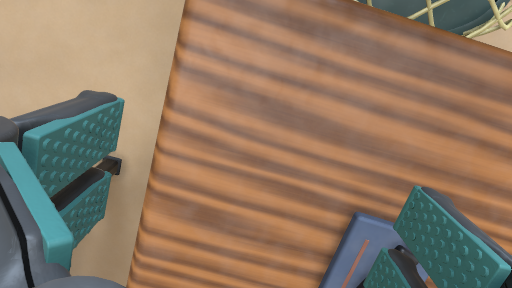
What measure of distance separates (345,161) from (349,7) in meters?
0.261

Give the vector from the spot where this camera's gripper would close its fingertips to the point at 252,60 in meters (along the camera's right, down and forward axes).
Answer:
(-0.006, -0.160, 0.403)

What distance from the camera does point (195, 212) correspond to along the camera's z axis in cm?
61.2

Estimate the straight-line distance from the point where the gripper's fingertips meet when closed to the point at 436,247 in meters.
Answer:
0.064

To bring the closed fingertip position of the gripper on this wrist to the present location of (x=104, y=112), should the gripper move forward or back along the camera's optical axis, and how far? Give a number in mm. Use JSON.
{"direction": "back", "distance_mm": 27}

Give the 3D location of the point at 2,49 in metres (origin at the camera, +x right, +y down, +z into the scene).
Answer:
(-0.739, -0.276, 0.935)

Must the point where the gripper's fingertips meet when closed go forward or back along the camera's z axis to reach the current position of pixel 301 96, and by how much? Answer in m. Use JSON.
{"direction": "forward", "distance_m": 0.422}

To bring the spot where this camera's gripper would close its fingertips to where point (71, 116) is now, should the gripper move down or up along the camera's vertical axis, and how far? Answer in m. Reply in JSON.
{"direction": "up", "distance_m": 0.030}

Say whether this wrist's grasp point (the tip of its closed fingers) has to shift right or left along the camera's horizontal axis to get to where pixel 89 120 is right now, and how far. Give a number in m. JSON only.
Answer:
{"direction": "left", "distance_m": 0.048}

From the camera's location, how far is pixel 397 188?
0.604m

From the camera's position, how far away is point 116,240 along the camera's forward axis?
3.715 feet

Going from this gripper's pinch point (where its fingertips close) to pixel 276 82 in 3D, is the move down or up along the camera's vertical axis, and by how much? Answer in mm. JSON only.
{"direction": "up", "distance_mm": 126}

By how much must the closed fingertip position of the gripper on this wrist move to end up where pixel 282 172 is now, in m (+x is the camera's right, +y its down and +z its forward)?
(0.049, 0.030, 0.463)

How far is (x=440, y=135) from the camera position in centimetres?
57.4

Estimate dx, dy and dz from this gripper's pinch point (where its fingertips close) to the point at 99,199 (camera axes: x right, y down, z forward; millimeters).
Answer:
(-57, -2, -10)

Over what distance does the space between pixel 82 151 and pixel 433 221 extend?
114 millimetres

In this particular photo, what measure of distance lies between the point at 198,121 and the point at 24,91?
74.0 cm

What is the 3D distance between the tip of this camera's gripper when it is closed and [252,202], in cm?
48.9

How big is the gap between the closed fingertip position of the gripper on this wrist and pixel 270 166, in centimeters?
46.0

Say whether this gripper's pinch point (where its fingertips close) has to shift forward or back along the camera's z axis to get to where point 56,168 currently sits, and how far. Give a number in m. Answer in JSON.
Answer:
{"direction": "back", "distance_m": 0.045}
